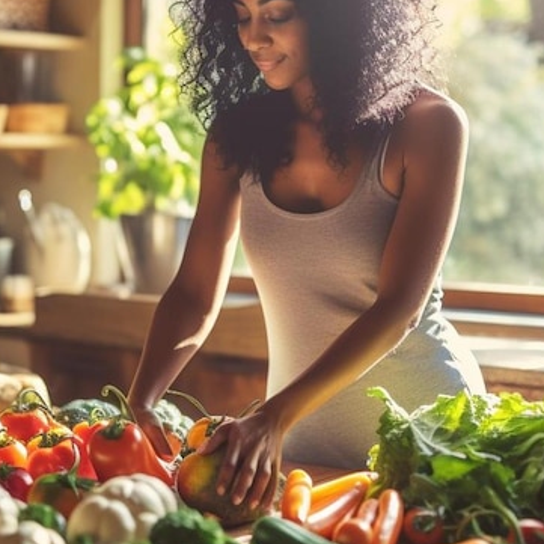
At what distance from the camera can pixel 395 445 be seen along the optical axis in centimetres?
182

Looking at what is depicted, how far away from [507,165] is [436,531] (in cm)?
234

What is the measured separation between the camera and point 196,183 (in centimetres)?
415

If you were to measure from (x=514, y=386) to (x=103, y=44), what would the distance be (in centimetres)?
184

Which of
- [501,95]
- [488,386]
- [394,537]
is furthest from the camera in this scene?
[501,95]

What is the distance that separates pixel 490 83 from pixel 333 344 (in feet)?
6.70

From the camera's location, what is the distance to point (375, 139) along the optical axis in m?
2.30

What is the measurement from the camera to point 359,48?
7.44ft

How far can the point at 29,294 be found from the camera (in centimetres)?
436

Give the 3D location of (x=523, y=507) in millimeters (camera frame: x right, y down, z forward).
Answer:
(295, 276, 1784)

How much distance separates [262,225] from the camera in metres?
2.37

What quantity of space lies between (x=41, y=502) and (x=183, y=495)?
195 mm

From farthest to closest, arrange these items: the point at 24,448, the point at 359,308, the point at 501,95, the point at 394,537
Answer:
1. the point at 501,95
2. the point at 359,308
3. the point at 24,448
4. the point at 394,537

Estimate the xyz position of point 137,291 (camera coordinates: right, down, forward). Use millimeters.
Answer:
(-363, 53, 4083)

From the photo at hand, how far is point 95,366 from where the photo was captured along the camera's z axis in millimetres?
3962

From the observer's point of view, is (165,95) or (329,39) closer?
(329,39)

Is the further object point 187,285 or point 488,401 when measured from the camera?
point 187,285

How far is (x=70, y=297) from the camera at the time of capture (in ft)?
13.1

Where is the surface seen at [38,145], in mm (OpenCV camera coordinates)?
(-677, -367, 4373)

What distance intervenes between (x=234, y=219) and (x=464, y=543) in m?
0.99

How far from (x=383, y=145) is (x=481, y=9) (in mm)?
1773

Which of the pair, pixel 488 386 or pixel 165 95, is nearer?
pixel 488 386

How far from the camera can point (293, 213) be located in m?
2.35
